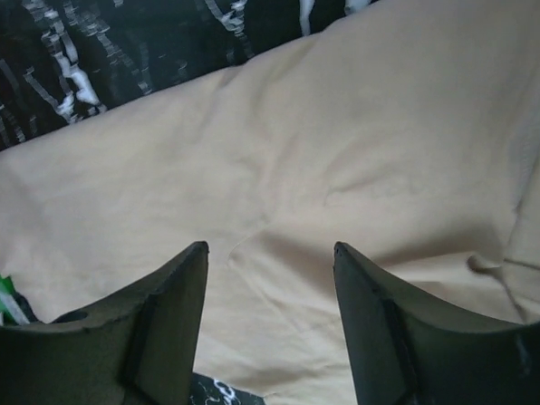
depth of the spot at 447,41 166mm
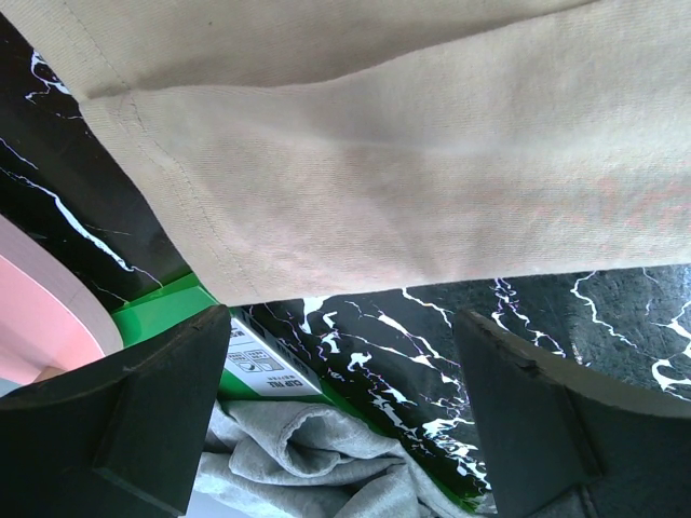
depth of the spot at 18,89 155mm
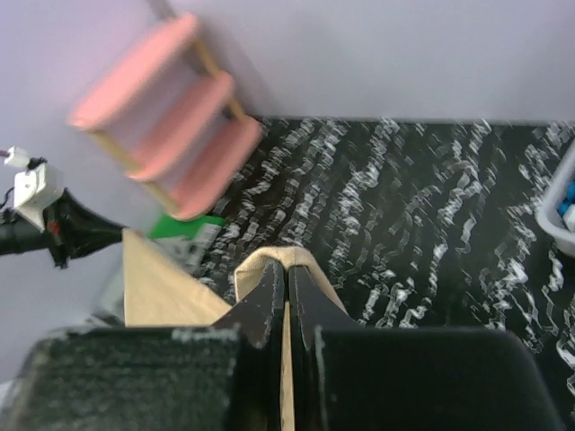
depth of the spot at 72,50 766mm
